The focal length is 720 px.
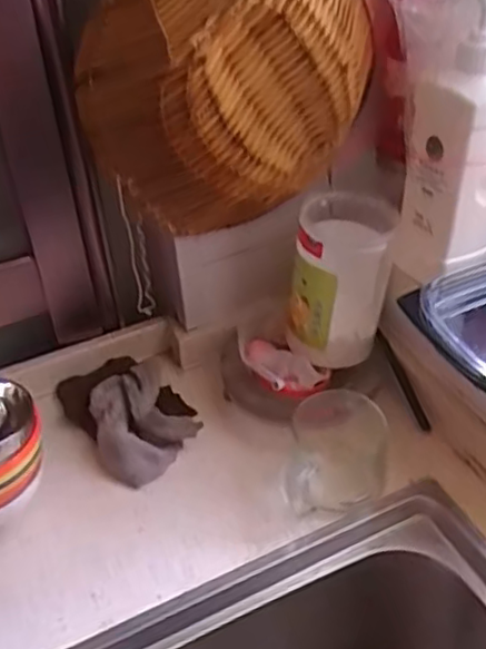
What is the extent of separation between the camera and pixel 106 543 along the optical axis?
2.224ft

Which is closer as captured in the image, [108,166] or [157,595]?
[157,595]

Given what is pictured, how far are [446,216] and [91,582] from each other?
1.520 ft

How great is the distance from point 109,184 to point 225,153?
13.2 centimetres

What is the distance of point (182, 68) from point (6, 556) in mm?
457

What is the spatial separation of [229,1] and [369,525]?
475 mm

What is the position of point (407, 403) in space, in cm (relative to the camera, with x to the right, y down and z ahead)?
(17.8, 8.5, 77.5)

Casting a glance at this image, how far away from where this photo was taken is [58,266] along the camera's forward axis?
3.371 feet

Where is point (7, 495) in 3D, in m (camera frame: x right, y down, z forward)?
(-0.199, 0.144, 0.632)

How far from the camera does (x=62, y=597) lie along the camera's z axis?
636 millimetres

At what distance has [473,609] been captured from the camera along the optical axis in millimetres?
662

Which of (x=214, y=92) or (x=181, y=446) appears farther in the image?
(x=181, y=446)

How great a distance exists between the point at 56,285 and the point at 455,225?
594 millimetres

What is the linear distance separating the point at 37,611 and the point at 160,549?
0.367 ft

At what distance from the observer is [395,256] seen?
2.416 ft

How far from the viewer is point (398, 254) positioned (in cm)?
73.5

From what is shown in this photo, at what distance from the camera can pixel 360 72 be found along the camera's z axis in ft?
2.278

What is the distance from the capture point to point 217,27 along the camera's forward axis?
1.901 feet

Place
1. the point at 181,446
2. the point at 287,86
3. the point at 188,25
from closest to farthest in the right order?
the point at 188,25
the point at 287,86
the point at 181,446

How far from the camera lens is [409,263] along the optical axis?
73.7 centimetres

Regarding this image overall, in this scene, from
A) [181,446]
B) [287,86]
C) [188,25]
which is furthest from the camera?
[181,446]

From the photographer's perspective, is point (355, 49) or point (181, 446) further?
point (181, 446)

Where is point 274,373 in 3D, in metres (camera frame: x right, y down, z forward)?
(0.033, 0.051, 0.757)
